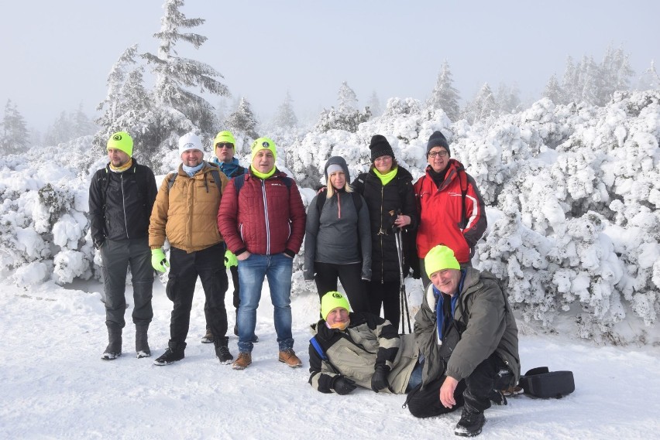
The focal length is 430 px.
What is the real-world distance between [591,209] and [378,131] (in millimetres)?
5535

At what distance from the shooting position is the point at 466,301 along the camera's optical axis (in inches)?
130

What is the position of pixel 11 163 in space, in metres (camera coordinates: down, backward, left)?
(-2.00, -15.27, 11.29)

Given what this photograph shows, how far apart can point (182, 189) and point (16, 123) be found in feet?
193

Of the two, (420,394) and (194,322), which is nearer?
(420,394)

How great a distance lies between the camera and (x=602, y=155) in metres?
10.3

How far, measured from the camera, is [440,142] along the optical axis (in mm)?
4629

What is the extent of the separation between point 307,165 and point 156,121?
9328mm

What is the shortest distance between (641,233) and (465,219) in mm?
5261

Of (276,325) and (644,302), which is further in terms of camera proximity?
(644,302)

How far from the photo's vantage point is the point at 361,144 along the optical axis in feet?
34.7

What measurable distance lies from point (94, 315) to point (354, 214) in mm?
4875

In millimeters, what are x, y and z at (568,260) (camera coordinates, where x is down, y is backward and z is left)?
(708, -7438, -4123)

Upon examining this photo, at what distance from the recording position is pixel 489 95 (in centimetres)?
4834

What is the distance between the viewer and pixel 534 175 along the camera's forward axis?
10.4 meters

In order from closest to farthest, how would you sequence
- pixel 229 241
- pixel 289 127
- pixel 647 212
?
pixel 229 241 → pixel 647 212 → pixel 289 127

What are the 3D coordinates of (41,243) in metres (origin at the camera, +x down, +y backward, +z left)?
(0.46, -8.47, 5.67)

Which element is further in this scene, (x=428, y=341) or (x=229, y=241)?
(x=229, y=241)

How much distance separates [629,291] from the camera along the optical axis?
741 centimetres

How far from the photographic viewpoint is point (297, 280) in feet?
26.1

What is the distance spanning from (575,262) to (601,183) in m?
3.55

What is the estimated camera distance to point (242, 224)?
15.0ft

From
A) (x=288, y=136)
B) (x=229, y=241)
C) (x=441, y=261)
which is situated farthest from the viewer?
(x=288, y=136)
